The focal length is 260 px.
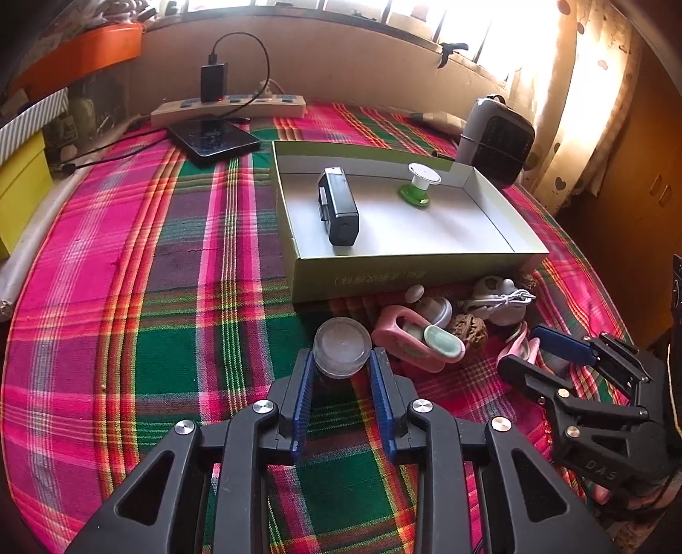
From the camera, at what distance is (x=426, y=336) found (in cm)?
12.5

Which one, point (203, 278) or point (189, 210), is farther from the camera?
point (189, 210)

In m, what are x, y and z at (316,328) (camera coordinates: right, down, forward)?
(-0.013, 0.021, 0.141)

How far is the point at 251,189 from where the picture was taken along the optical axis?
20.3 centimetres

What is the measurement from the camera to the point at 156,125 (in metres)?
0.273

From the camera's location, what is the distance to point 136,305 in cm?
12.1

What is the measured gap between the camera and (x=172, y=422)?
93mm

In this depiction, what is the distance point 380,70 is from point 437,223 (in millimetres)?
470

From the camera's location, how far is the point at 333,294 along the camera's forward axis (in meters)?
0.148

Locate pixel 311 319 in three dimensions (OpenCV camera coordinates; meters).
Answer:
(-0.016, 0.016, 0.143)

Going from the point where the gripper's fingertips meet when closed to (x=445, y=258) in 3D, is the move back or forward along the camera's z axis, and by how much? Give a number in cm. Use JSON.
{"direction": "forward", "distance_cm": 1.9}

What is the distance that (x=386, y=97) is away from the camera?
19.26 inches

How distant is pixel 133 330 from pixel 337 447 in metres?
0.125

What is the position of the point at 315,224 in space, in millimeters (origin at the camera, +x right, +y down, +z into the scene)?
(-19, -48, 188)

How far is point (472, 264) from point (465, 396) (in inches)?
3.50

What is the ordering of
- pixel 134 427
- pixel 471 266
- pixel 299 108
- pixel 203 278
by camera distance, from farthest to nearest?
1. pixel 299 108
2. pixel 471 266
3. pixel 203 278
4. pixel 134 427

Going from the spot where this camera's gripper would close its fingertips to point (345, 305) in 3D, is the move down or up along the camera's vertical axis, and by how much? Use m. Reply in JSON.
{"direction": "up", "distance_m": 0.025}

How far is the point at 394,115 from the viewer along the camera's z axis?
48.8cm

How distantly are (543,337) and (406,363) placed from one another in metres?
0.115

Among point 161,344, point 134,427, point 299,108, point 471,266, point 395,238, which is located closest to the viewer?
point 134,427

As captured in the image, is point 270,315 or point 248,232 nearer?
point 270,315

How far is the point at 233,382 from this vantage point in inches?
4.46

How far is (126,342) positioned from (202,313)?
5.0 centimetres

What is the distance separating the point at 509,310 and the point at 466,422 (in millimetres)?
118

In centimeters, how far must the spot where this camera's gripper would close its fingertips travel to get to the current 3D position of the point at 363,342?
1.7

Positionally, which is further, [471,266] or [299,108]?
[299,108]

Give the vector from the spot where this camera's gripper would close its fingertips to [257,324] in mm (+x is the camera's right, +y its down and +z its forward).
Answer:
(-44, -17, 3)
